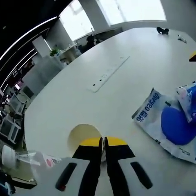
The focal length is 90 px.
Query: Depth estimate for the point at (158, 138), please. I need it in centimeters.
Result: The depth is 12.7 cm.
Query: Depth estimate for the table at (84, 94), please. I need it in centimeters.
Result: The depth is 34.1 cm.
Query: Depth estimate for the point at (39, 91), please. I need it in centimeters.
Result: The depth is 84.1 cm.
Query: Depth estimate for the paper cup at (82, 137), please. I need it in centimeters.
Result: The depth is 12.2 cm.
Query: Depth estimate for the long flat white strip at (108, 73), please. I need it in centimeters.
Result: The depth is 36.7 cm.
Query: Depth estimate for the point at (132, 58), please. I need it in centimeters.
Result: The depth is 38.5 cm.
